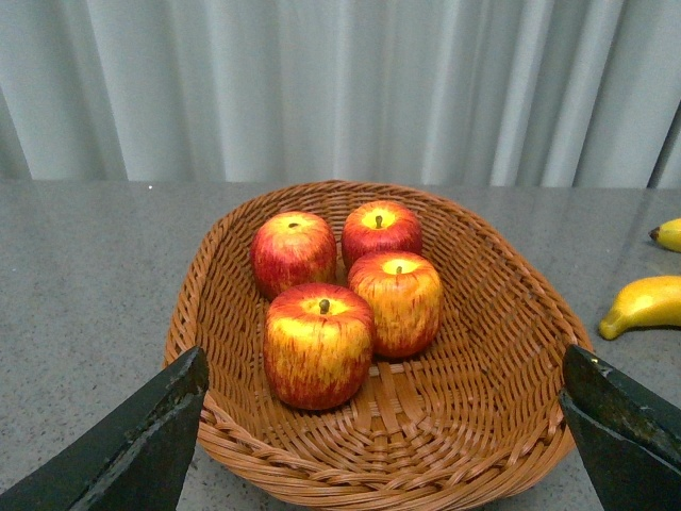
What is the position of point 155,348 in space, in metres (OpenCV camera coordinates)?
(-0.140, 0.066, 0.320)

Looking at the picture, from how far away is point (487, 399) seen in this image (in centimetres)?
26.3

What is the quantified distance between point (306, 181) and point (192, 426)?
63.3 centimetres

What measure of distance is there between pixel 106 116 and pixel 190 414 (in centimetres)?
66.9

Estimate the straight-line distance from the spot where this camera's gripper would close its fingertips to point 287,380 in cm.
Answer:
14.6

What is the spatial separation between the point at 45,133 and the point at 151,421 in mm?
708

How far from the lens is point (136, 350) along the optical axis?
1.047 feet

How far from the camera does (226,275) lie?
32.9 cm

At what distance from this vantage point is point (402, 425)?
24.9 centimetres

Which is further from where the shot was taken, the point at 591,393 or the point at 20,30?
the point at 20,30

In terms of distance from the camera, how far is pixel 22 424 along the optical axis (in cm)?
26.0

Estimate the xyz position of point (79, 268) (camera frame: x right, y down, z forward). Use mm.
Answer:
(-262, 7, 422)

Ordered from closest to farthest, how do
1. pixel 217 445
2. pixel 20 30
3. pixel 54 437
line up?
pixel 217 445, pixel 54 437, pixel 20 30

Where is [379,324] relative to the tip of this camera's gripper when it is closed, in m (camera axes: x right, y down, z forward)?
(0.016, 0.019, 0.173)

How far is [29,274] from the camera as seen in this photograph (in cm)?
41.2

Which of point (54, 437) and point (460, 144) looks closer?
point (54, 437)

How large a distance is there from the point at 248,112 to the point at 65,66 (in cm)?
26.7

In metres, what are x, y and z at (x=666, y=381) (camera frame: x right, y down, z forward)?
(0.234, 0.086, 0.301)

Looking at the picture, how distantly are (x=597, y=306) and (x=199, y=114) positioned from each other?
57.8 centimetres

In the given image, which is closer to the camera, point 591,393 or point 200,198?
point 591,393

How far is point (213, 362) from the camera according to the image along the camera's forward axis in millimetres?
245

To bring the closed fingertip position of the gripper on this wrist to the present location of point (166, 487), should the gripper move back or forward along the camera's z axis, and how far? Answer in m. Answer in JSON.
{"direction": "back", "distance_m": 0.021}

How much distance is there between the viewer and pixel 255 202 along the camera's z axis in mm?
401

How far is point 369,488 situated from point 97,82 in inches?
26.25

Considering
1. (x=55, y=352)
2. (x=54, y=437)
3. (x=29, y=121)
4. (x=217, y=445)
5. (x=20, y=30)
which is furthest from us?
(x=29, y=121)

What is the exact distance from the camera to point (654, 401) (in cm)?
7.7

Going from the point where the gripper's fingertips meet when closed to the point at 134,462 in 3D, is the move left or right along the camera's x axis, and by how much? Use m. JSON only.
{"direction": "left", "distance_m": 0.043}
